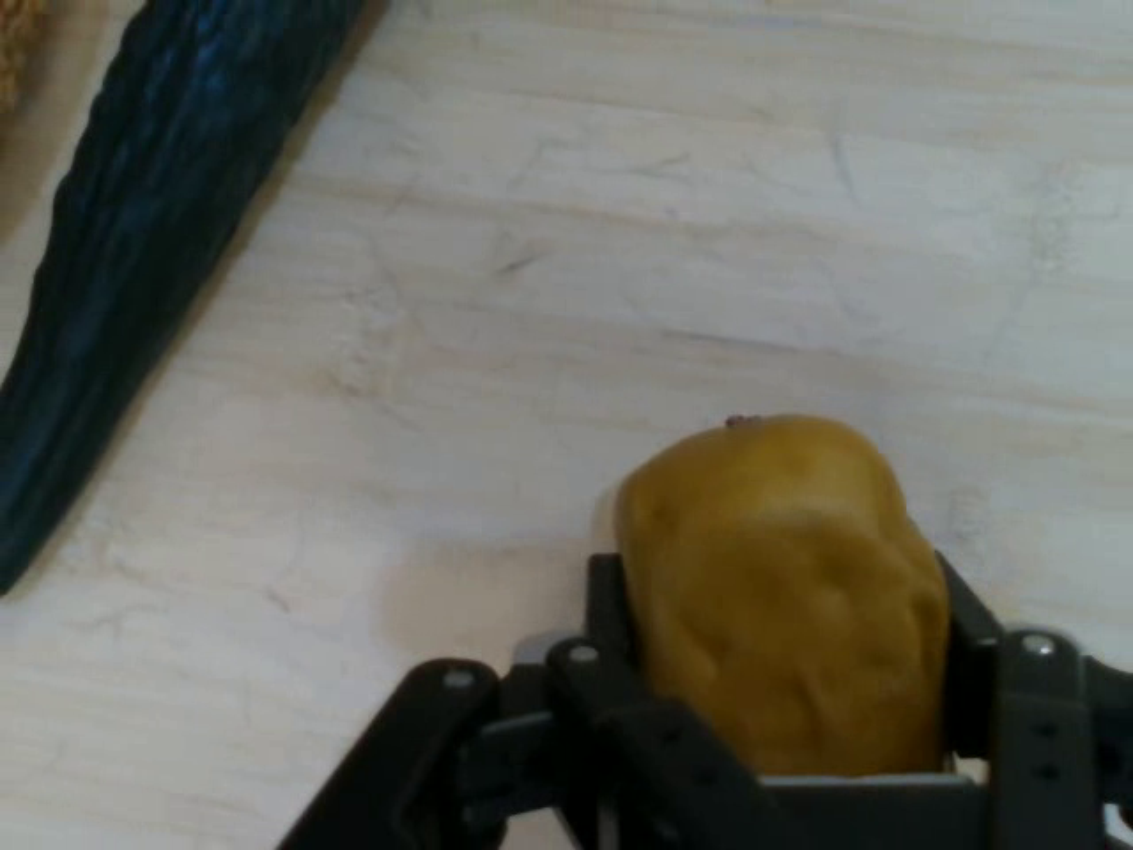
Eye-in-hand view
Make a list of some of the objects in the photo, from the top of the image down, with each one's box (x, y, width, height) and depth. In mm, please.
dark green cucumber: [0, 0, 366, 595]; 212 mm
brown textured object: [616, 416, 333, 360]; 152 mm

